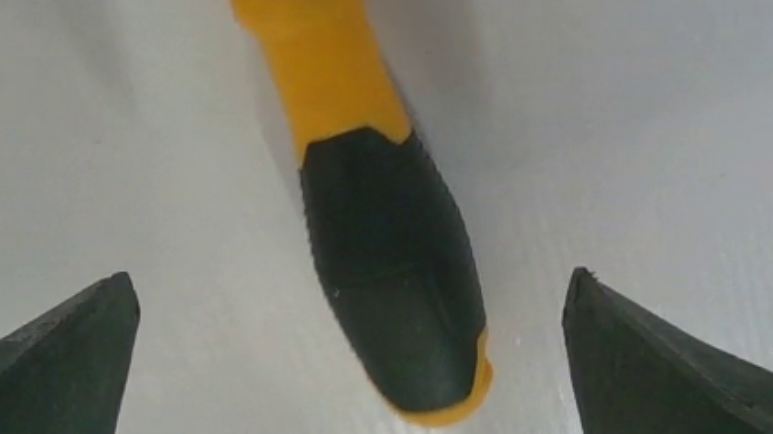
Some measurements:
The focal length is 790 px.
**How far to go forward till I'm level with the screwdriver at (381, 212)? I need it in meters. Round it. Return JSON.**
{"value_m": 0.01}

